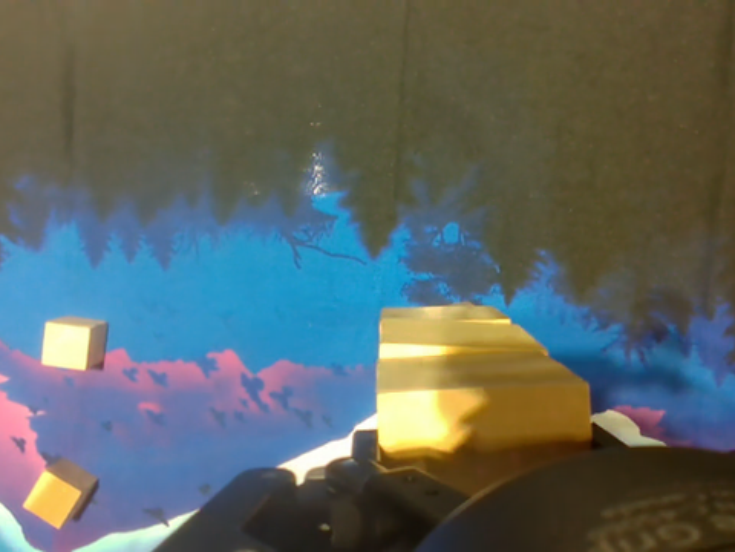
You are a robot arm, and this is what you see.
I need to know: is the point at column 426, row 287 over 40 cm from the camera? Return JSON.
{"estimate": true}
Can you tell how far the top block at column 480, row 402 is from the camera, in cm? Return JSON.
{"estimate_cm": 16.6}
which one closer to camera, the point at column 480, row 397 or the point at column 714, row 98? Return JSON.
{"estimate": "point at column 480, row 397"}
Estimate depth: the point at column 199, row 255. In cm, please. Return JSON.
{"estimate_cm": 48.3}
